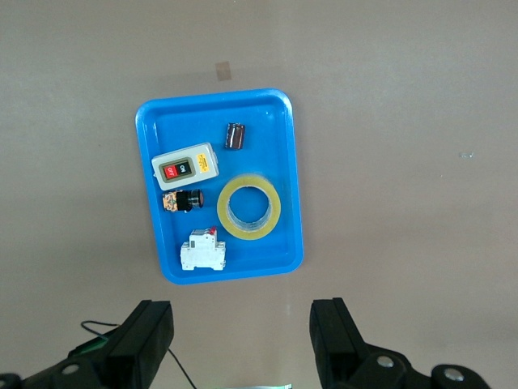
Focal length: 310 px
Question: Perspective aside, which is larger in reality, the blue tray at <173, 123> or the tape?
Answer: The blue tray

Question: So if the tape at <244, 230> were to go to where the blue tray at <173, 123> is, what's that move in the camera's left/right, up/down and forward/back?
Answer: Left 12 cm; up 19 cm; back 0 cm

